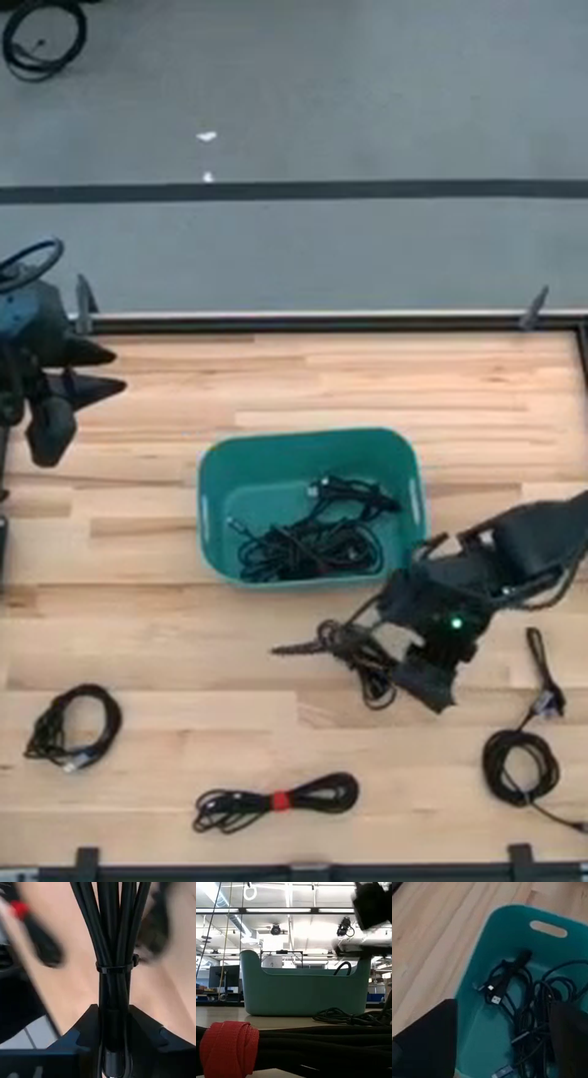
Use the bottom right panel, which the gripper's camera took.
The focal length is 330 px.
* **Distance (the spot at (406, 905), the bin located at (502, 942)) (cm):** 21.9
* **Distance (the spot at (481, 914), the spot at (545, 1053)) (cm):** 30.1
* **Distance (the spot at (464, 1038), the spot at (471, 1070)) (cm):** 4.9
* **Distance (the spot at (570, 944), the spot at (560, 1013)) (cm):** 46.2
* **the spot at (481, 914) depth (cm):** 65.6
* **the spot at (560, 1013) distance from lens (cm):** 10.0
